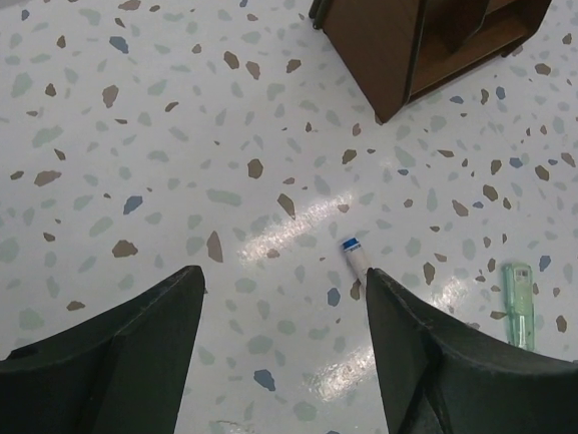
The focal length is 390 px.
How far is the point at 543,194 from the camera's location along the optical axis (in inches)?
15.74

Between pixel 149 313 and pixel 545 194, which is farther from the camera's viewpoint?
pixel 545 194

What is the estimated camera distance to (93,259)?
0.323 meters

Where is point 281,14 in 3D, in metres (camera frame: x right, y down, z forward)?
(-0.007, -0.208, 0.397)

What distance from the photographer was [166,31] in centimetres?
37.4

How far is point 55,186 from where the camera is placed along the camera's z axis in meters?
0.330

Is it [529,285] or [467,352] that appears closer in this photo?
[467,352]

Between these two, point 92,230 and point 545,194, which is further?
point 545,194

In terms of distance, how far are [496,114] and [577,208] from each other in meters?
0.133

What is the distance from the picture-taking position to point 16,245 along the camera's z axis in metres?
0.317

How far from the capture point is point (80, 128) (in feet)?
1.125

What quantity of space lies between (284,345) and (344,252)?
9.6 centimetres

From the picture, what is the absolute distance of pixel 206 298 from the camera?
33.0 cm

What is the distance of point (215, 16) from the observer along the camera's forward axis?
0.385 metres

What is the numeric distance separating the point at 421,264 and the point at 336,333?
0.104 m

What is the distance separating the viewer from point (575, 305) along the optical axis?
1.242ft

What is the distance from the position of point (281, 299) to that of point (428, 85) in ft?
0.779

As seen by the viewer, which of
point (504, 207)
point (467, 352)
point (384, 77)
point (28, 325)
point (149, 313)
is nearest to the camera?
point (467, 352)

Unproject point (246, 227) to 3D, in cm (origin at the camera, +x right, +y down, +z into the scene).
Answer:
(-3.7, 0.9, 34.7)

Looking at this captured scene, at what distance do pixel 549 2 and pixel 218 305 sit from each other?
42.0 centimetres

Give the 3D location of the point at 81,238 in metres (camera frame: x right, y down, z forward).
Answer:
(-0.170, 0.017, 0.325)

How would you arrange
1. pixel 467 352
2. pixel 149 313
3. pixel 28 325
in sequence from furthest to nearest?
pixel 28 325
pixel 149 313
pixel 467 352

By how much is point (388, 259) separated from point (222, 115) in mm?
203
